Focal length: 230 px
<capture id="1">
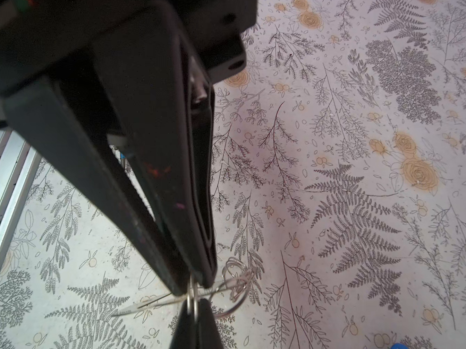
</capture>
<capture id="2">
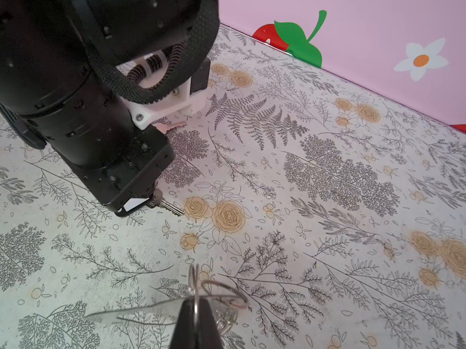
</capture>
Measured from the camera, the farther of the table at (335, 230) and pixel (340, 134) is pixel (340, 134).
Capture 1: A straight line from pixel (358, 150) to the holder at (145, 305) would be 30.7 cm long.
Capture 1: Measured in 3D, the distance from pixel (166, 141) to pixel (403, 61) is 47.8 cm.
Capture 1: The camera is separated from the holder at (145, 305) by 21.3 cm.
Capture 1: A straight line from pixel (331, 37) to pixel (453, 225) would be 29.9 cm long.
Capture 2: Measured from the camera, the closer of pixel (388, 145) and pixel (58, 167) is pixel (58, 167).
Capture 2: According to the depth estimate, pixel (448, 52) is 42.1 cm from the camera.
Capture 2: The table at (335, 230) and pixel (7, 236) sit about 37.2 cm from each other.
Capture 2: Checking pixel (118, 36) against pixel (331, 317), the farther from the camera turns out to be pixel (331, 317).
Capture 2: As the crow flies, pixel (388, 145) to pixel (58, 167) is 47.4 cm.
